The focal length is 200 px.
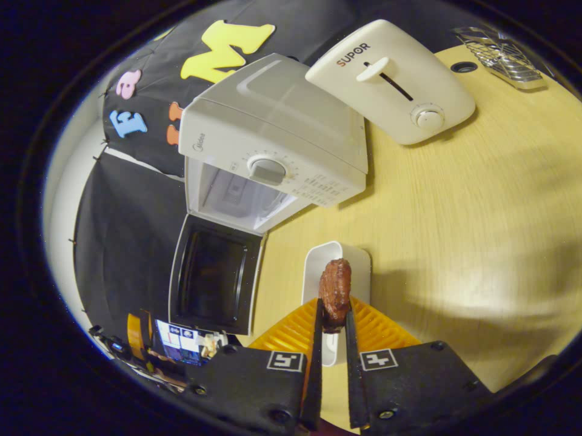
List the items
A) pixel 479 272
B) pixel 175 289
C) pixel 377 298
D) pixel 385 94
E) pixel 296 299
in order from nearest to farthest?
pixel 479 272 < pixel 385 94 < pixel 377 298 < pixel 296 299 < pixel 175 289

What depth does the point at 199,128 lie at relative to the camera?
0.157 metres

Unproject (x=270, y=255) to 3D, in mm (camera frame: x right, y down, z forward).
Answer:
(-56, 110, 494)

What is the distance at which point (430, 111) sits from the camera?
0.420 ft

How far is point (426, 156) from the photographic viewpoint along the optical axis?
0.177m

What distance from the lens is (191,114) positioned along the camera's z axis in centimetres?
14.2

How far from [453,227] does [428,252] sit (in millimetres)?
35

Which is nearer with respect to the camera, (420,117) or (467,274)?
(467,274)

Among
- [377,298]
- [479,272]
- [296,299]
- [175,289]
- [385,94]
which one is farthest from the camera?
[175,289]

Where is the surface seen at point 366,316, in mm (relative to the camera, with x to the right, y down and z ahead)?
(44, 70, 100)

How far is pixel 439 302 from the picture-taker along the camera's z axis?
111 mm

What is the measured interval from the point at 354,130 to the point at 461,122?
15.8cm

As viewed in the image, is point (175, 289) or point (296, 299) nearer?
point (296, 299)

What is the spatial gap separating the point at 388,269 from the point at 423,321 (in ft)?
0.242

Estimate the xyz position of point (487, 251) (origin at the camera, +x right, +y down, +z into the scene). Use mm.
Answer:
(148, 29, 89)

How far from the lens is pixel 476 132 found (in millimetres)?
117

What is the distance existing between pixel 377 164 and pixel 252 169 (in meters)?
0.172

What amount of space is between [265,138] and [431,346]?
213 mm

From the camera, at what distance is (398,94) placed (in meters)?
0.125

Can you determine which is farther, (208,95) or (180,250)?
(180,250)

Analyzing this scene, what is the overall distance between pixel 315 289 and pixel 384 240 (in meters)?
0.104

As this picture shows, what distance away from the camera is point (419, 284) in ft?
0.451

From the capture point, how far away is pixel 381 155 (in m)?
0.249
